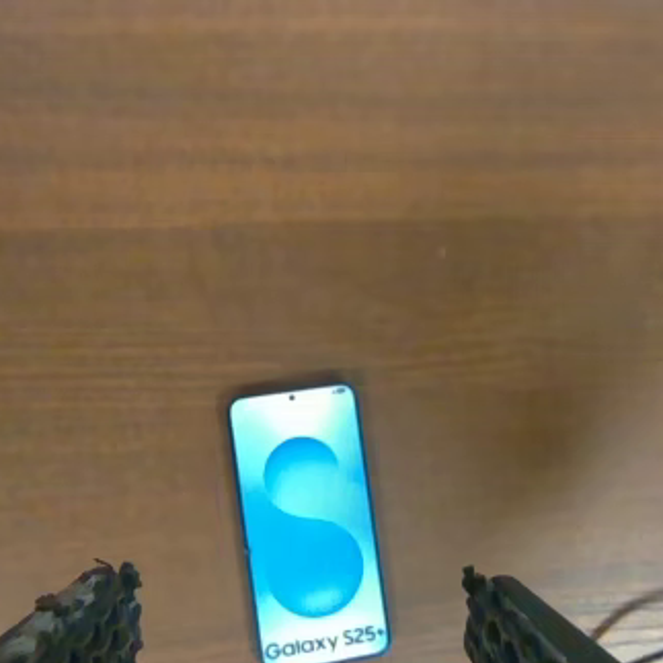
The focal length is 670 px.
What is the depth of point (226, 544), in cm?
38.2
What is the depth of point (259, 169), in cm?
39.8
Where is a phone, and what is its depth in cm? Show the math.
Position in the image: (298, 444)
Edges: (245, 537), (372, 518)
Apparent size = √((372 - 245)² + (537 - 518)²) = 128 px
Actual size ≈ 7.4 cm
Depth = focal length · actual size / apparent size = 670 · 7.4 / 128 = 38.7 cm
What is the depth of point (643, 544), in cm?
41.7
